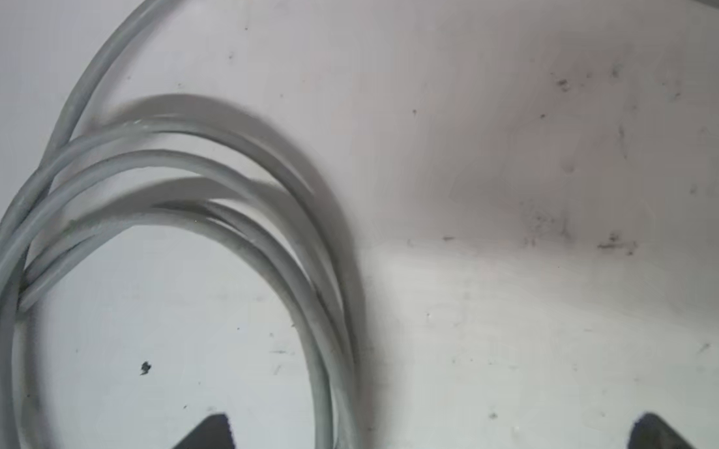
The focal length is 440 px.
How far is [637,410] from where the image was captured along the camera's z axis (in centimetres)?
13.6

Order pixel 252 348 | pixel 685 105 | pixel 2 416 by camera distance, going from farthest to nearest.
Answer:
pixel 2 416 → pixel 252 348 → pixel 685 105

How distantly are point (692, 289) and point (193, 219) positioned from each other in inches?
7.22

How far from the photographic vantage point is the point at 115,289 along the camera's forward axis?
21.9 centimetres

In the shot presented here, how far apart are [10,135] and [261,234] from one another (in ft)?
0.506

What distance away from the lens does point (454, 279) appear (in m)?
0.160

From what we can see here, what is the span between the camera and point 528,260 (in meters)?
0.150

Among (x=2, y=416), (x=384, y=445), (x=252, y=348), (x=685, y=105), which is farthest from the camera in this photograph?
(x=2, y=416)

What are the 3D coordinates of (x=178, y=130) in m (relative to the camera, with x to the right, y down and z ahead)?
(-0.073, -0.038, 0.197)

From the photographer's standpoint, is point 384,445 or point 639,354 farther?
point 384,445

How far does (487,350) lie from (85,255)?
0.597ft

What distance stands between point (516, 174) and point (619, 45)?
2.22 inches

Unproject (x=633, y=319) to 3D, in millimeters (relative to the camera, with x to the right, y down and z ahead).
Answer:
(92, 30, 137)

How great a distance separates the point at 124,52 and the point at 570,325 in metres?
0.225

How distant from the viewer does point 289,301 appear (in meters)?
0.174

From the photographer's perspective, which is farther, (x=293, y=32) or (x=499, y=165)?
(x=293, y=32)

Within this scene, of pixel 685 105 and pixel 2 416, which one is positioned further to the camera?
pixel 2 416

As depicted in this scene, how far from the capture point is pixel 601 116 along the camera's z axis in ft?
0.462

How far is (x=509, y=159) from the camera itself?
15.3 cm

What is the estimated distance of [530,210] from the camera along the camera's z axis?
0.150 m

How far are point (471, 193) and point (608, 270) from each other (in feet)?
0.176

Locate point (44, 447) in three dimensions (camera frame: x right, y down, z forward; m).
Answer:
(-0.136, 0.091, 0.230)

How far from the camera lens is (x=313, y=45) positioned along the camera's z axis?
0.185m
